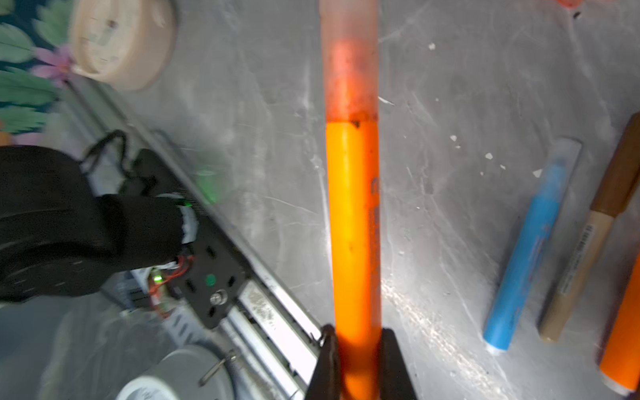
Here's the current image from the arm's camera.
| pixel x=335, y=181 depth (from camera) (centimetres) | 6.5 |
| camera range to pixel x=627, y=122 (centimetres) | 13.9 |
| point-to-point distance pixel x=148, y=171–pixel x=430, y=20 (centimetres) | 30.9 |
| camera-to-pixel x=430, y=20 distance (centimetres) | 19.4 |
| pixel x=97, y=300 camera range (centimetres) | 34.7 |
